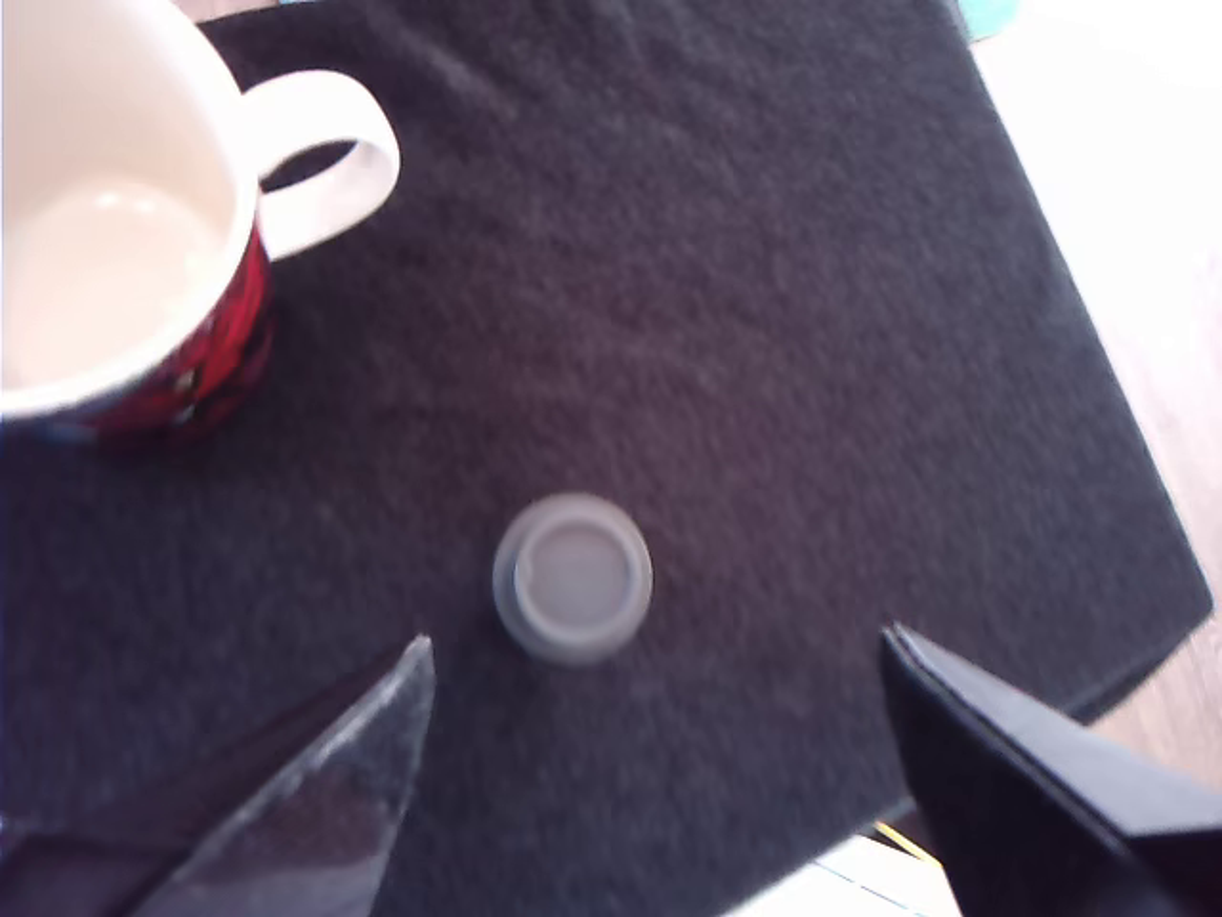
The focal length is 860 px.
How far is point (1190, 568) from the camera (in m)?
0.29
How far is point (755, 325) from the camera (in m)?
0.26
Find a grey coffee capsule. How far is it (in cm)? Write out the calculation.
Position in the image: (573, 575)
Edges: (491, 579), (652, 579)
Span in pixels = 652 - 491 = 161 px
True span: about 3.7 cm
Distance = focal length * true span / span in pixels = 860 * 3.7 / 161 = 19.8 cm
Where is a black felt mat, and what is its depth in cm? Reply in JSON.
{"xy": [764, 289], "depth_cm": 26.3}
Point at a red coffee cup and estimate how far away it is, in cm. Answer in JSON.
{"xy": [136, 249], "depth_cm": 21.0}
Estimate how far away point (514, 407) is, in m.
0.24
